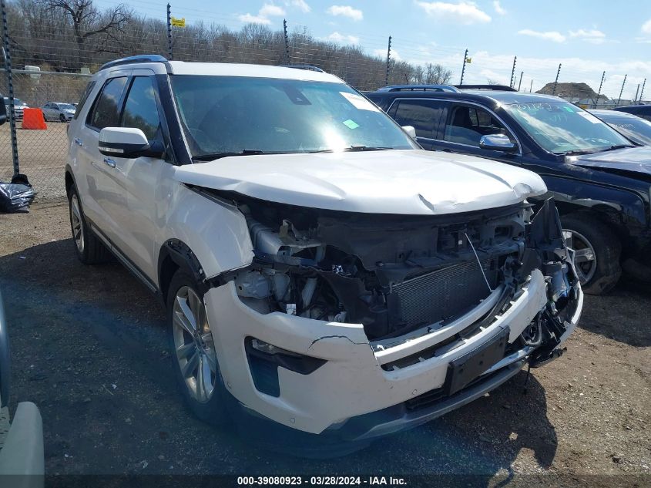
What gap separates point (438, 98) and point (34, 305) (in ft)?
16.5

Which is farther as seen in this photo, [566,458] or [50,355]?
[50,355]

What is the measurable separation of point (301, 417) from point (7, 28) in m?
8.57

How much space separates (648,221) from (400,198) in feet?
10.8

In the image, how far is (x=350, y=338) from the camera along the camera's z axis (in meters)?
2.04

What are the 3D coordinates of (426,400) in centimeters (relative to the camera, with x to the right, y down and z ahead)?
(47, 73, 235)

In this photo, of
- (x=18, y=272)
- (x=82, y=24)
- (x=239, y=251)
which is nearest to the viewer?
(x=239, y=251)

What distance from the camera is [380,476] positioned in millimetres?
2502

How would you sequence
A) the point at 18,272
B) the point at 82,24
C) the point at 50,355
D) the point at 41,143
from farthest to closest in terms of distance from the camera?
the point at 82,24
the point at 41,143
the point at 18,272
the point at 50,355

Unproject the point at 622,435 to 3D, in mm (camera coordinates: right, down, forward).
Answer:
(1701, 1097, 2881)

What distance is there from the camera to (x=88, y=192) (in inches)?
184

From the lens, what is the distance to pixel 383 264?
230 cm

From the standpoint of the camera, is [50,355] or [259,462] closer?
[259,462]

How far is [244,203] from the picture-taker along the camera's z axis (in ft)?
8.04

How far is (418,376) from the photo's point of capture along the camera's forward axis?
219cm

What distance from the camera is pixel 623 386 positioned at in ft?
11.1

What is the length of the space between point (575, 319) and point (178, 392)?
2482mm

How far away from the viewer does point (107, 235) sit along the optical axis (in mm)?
4305

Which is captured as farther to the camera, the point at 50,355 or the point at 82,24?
the point at 82,24

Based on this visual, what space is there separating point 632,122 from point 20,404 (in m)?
9.04

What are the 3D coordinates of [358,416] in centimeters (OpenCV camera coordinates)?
(14, 74, 216)

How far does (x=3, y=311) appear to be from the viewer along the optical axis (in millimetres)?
2039

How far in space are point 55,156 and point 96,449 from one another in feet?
45.2
